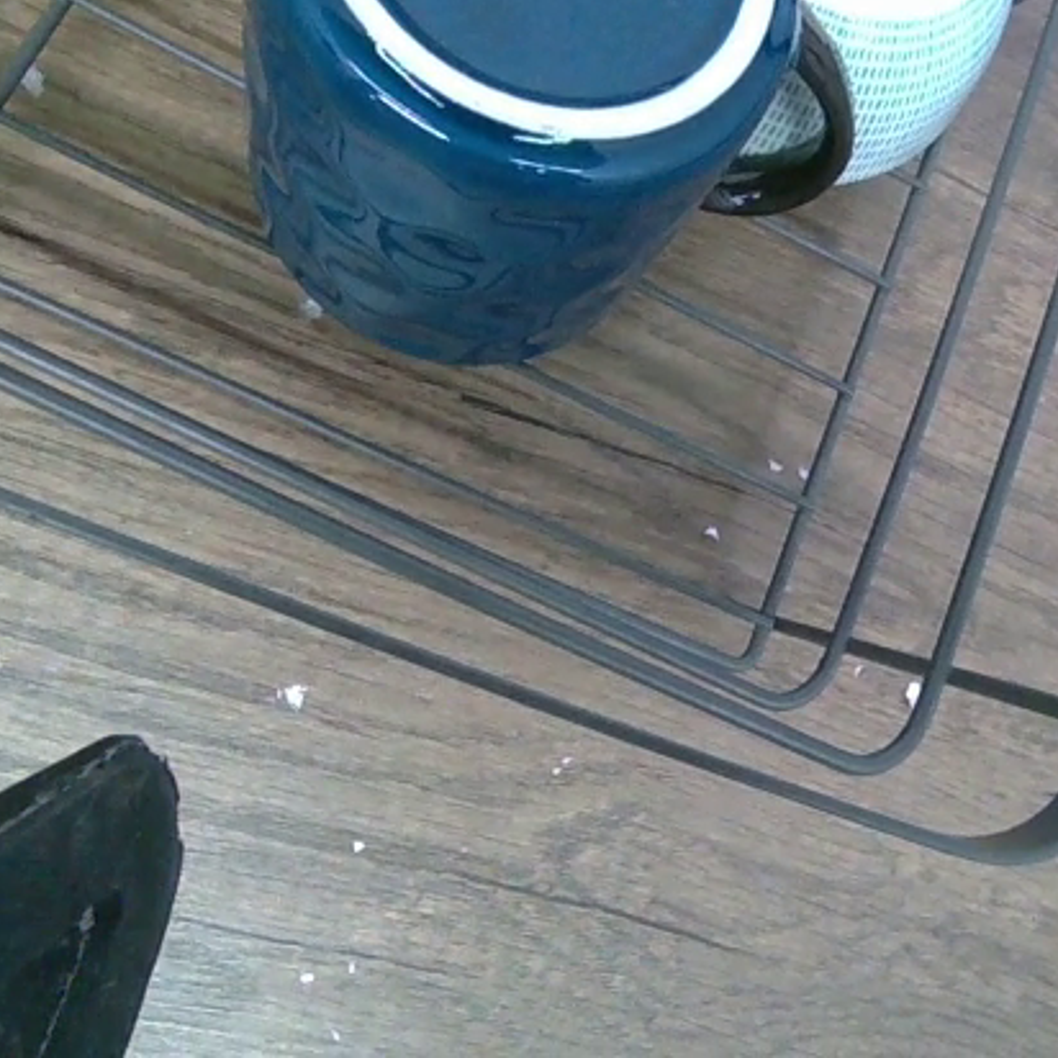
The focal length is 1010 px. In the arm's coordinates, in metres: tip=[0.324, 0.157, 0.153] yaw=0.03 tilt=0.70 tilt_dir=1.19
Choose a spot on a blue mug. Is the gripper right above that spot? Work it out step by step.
Blue mug: at (525, 37)
Spot straight below the gripper: (443, 705)
Gap right in the image ≈ -0.008 m (measured in the arm's xy plane; from this camera angle, the point appears right of the landing spot)
Gap up in the image ≈ 0.097 m
Image right, in the arm's axes = (cos(yaw), sin(yaw)) = (cos(0.03), sin(0.03)) = (1.000, 0.030)
Image up, in the arm's axes = (-sin(yaw), cos(yaw)) = (-0.030, 1.000)
Move = gap right · image right + gap up · image up = -0.008 · (1.000, 0.030) + 0.097 · (-0.030, 1.000) = (-0.011, 0.097) m
New position = tip + move = (0.324, 0.157) + (-0.011, 0.097) = (0.313, 0.254) m
Length of the move = √((-0.011)² + 0.097²) = 0.098 m
Lined up (within 0.02 m)? 0.098 ≥ 0.02, so no
